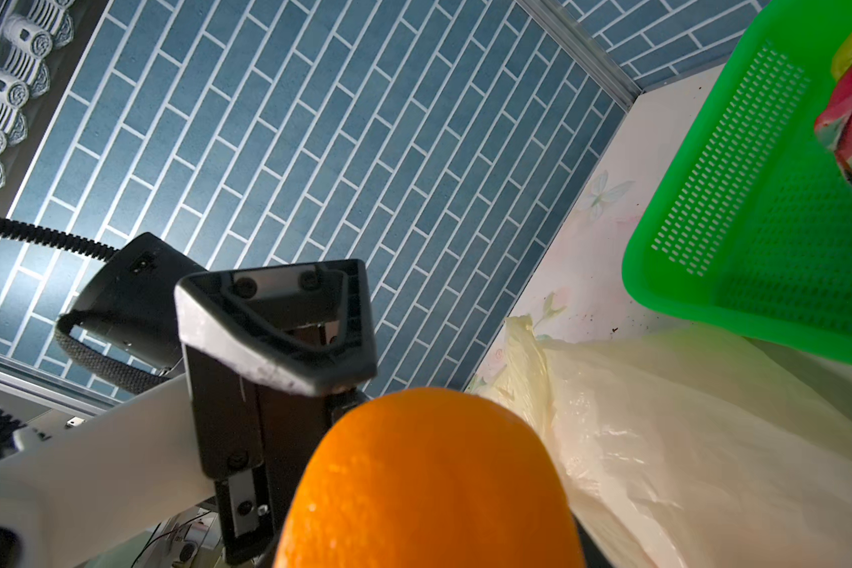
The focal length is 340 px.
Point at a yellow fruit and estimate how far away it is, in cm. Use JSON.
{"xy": [369, 506], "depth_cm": 6.3}
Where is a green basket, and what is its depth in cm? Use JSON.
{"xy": [759, 253], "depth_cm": 35.0}
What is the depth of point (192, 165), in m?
0.583
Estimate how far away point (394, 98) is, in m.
0.638
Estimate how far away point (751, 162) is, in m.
0.372
